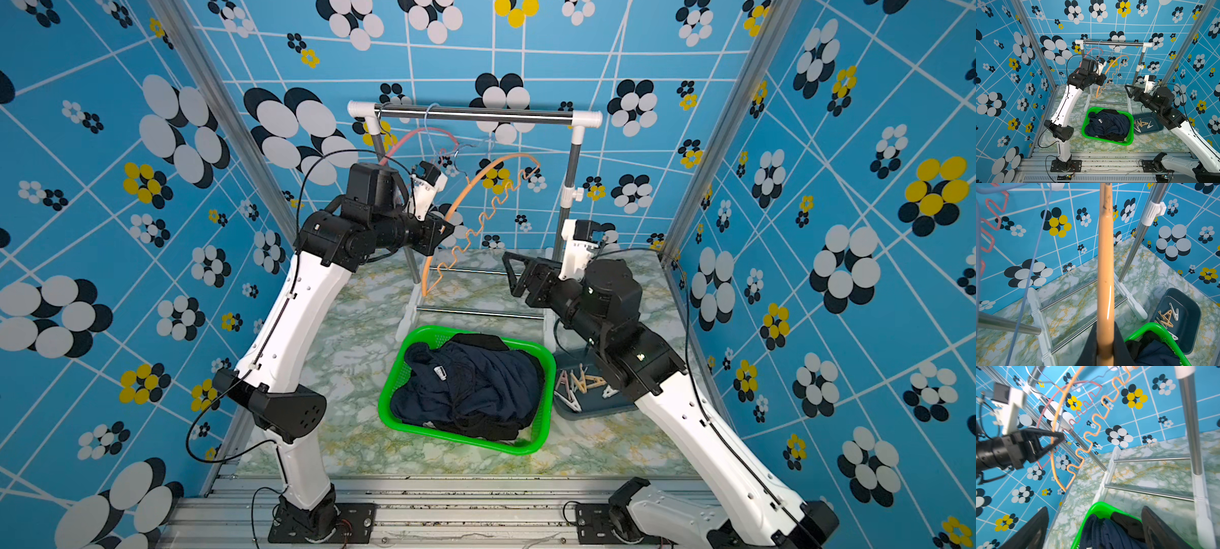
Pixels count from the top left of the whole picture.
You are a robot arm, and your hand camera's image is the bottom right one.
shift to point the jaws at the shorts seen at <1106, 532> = Right by 4.5 centimetres / down by 26.5 centimetres
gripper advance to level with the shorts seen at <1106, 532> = 12.8 centimetres
